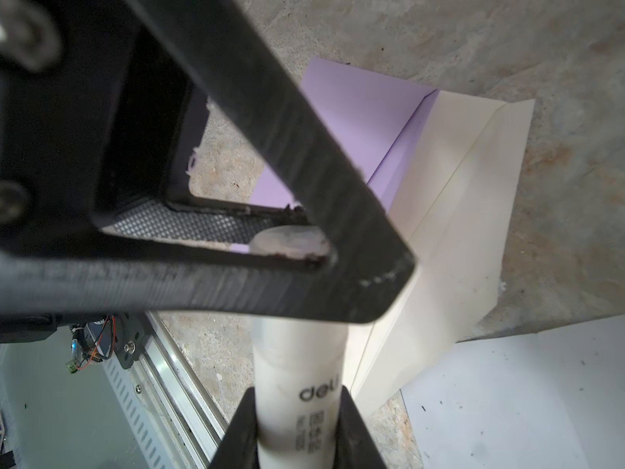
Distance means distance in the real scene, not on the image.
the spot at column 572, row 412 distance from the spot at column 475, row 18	23.5 centimetres
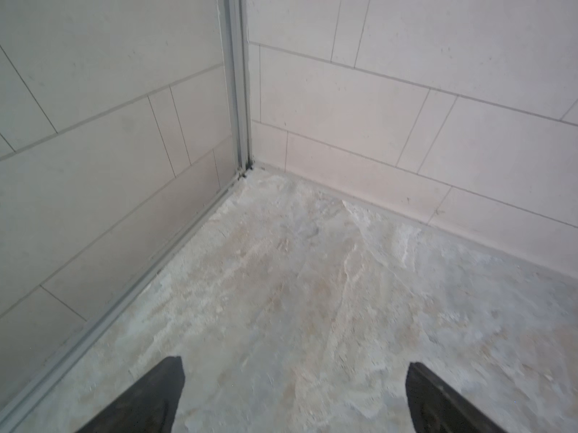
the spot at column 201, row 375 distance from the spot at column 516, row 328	41.6 centimetres
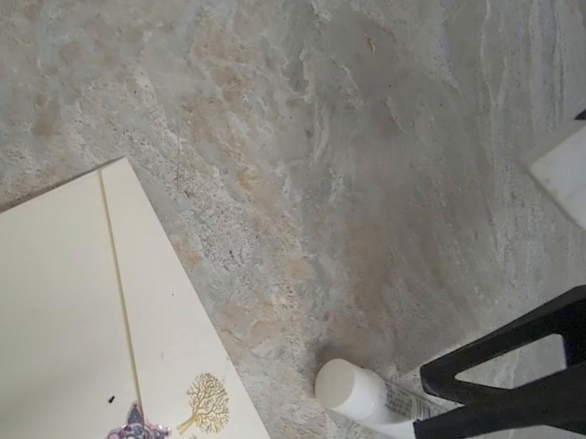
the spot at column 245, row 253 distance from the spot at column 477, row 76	26.7 centimetres
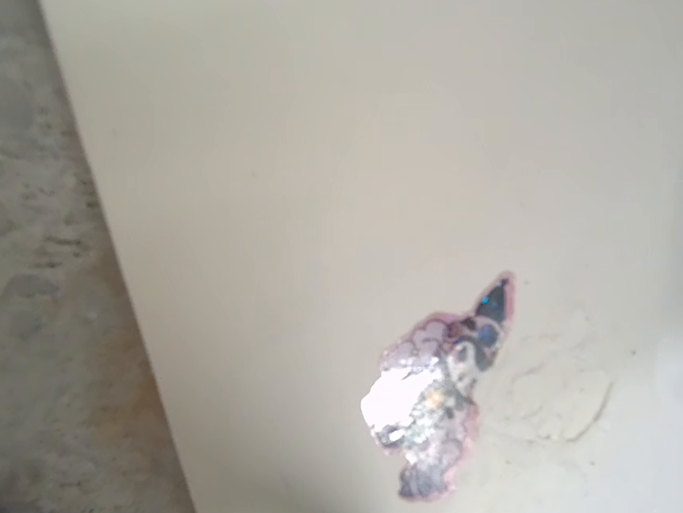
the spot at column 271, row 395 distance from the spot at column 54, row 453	3.3 centimetres
